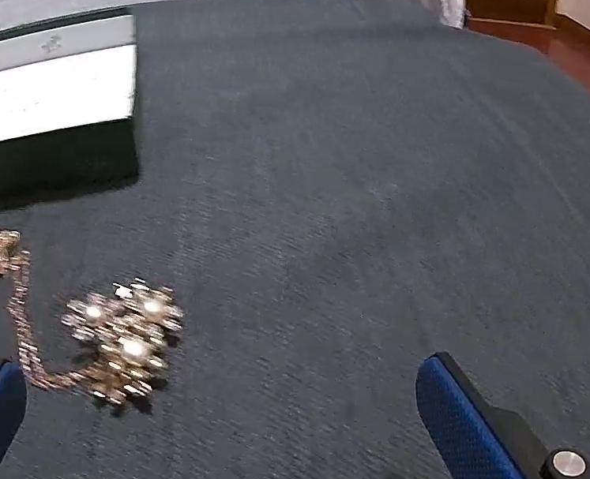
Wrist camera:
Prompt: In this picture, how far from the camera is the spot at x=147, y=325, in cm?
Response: 16.3

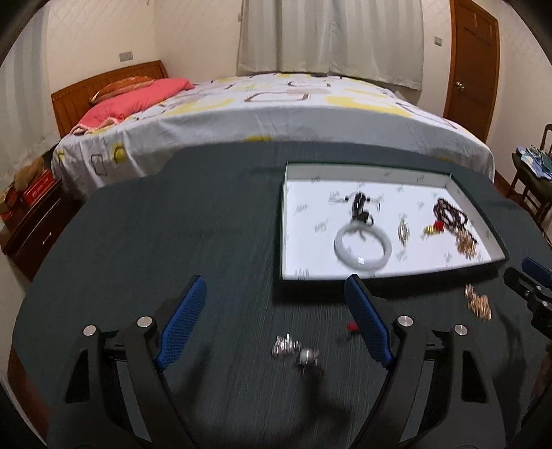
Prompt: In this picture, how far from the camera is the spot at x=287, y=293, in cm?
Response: 20.2

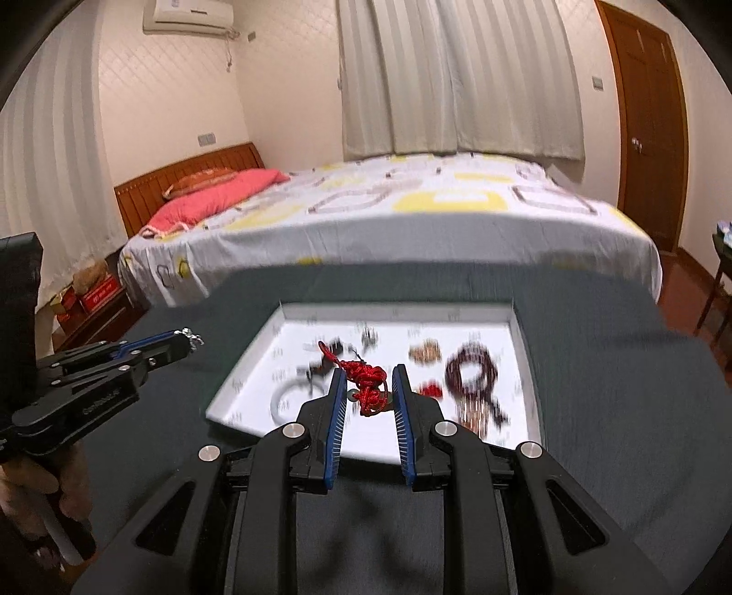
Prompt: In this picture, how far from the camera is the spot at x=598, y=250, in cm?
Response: 42.5

